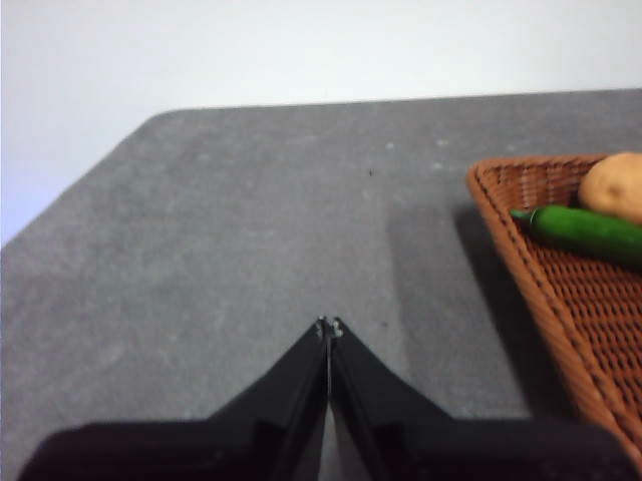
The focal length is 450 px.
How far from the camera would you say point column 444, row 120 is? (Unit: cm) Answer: 65.1cm.
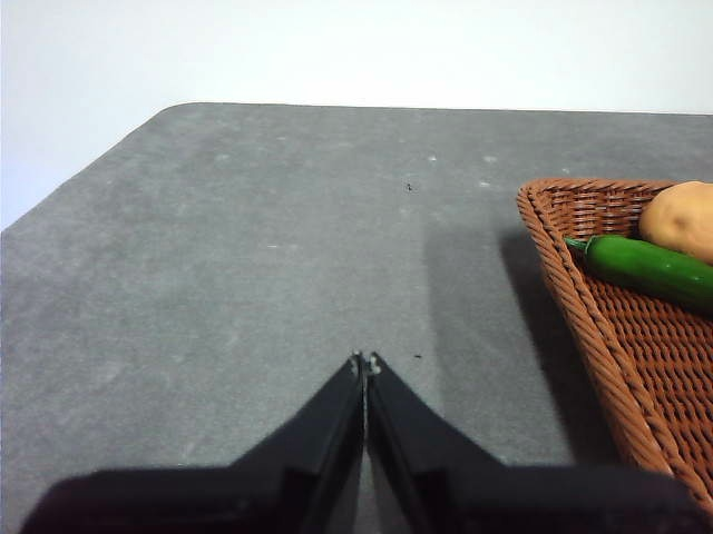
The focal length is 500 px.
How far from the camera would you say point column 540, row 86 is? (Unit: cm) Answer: 73.3cm.
